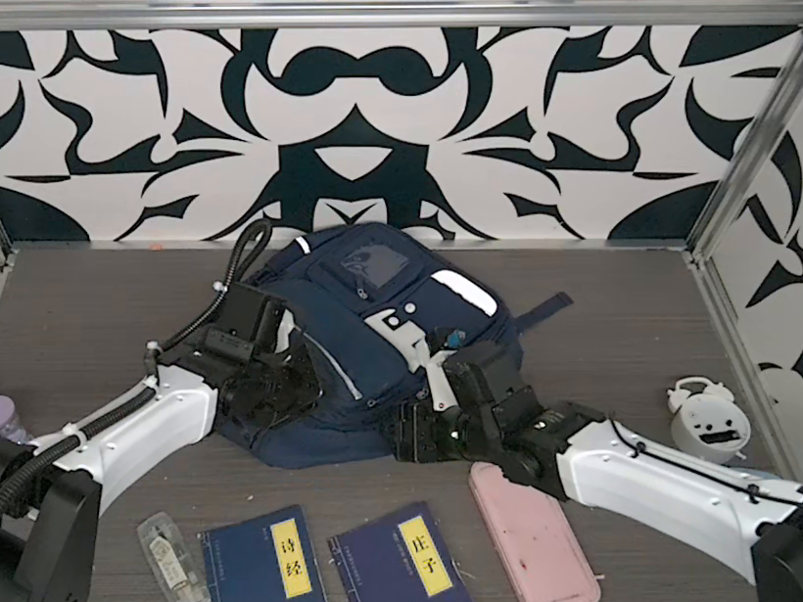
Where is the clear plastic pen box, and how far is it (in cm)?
(184, 586), 86.6 cm
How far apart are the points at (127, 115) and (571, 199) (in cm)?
71.9
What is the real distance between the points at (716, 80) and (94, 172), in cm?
93.2
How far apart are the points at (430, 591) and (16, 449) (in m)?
0.538
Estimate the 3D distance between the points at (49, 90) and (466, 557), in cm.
85.0
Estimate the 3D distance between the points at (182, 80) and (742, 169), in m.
0.859
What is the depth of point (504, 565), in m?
0.892
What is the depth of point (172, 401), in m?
0.614
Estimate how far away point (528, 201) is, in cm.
123.5
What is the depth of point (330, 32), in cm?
99.2
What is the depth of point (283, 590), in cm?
86.5
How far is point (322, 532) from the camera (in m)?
0.918
